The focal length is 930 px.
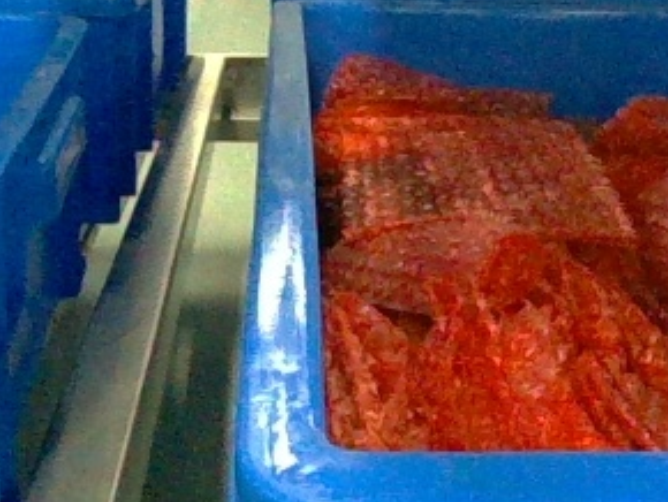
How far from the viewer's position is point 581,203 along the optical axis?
1.508 feet

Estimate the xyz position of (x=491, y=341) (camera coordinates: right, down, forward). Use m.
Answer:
(0.052, 0.030, 0.311)

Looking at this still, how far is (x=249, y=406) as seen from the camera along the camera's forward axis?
7.58 inches

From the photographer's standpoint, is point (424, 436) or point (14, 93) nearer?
point (424, 436)

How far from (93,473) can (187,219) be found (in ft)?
0.945

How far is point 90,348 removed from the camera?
45.7 centimetres

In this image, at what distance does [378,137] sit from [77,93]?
0.562 ft

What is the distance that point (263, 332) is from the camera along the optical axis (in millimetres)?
214

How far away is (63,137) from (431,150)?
0.208 metres

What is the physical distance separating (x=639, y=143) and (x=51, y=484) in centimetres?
36.5

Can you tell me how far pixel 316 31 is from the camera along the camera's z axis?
58.4 cm

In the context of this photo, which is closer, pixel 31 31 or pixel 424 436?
pixel 424 436

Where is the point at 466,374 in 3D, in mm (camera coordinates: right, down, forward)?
(43, 40, 309)

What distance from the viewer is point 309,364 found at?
20.2cm

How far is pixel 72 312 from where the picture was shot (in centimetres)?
55.7

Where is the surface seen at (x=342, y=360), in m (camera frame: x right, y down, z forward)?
(0.002, 0.037, 0.321)

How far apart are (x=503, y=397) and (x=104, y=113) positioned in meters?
0.391

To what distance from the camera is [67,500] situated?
1.169 feet

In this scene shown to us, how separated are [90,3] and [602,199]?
334 millimetres

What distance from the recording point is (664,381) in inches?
13.91
